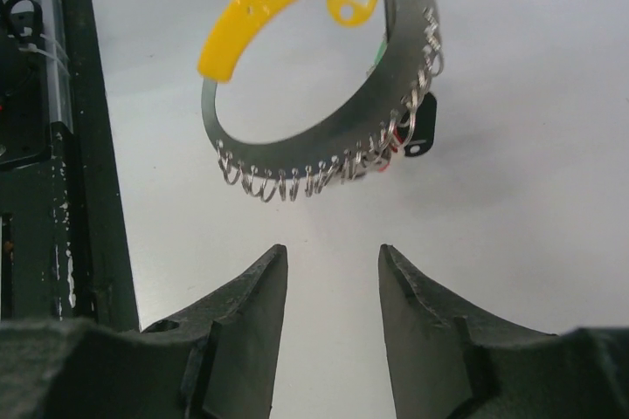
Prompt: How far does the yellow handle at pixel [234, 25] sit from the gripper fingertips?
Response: About 4.5 in

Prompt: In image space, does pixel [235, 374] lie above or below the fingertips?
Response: Below

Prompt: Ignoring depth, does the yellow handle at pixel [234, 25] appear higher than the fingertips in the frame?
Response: Yes

